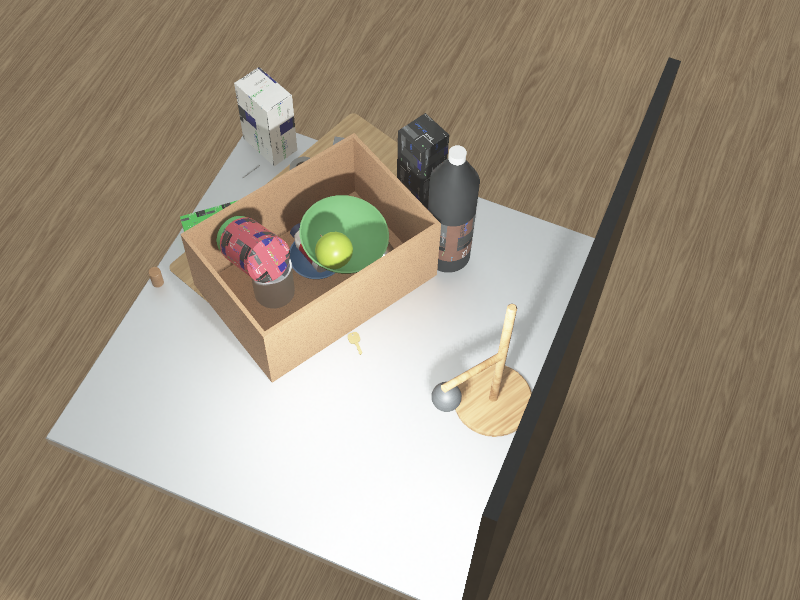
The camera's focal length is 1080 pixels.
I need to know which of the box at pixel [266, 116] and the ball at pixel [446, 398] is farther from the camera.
The box is deeper.
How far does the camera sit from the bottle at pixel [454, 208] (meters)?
The depth is 1.90 m.
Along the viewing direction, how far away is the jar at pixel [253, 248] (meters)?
I'd say 1.85 m.
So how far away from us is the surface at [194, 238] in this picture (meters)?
Somewhere near 1.93 m.
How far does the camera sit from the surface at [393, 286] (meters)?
About 1.98 m from the camera.
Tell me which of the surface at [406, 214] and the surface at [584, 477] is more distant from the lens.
I'd go with the surface at [584, 477].
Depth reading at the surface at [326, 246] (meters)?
1.91 m.
